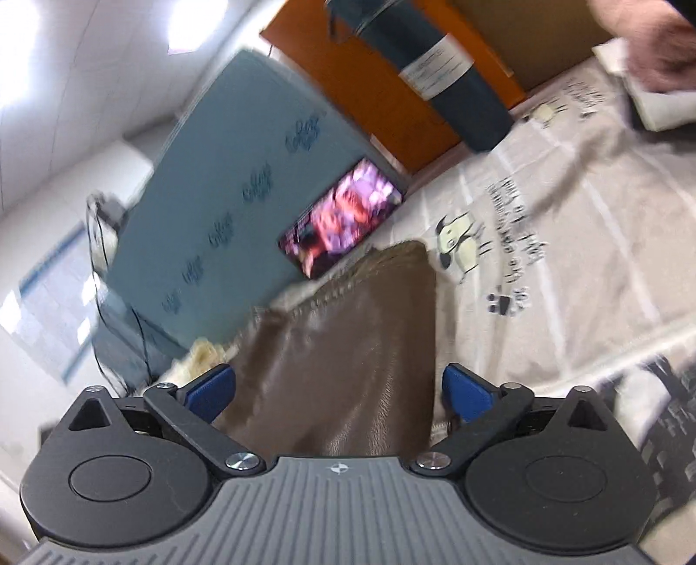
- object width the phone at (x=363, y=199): 7.5 cm
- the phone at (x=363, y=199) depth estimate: 38.1 cm
